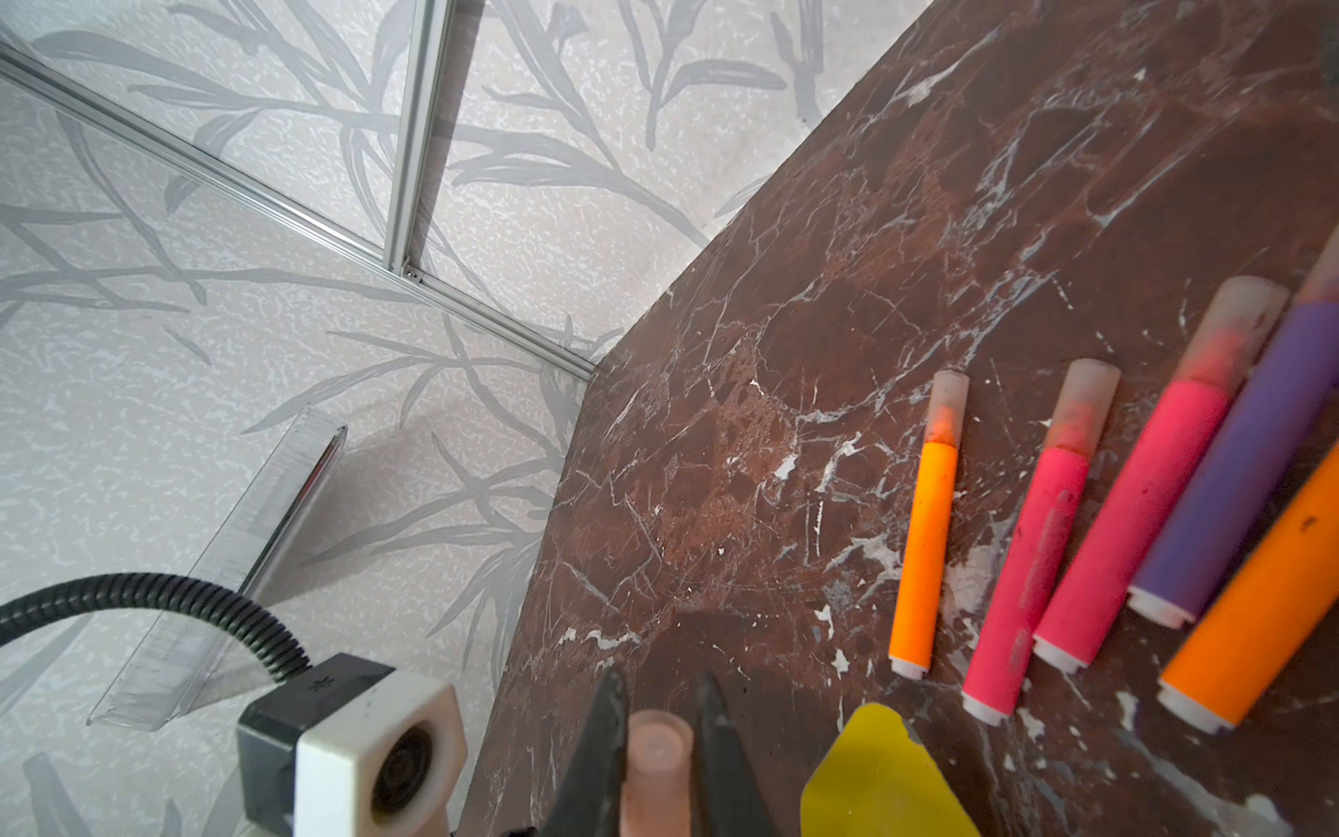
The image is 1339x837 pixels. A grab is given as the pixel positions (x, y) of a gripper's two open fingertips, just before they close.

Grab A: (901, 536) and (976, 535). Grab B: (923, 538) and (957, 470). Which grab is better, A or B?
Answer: A

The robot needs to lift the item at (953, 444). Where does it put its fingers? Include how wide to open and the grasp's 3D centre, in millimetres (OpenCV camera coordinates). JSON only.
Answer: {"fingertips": [[905, 515], [978, 520]], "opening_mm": 35, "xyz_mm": [134, 42, 219]}

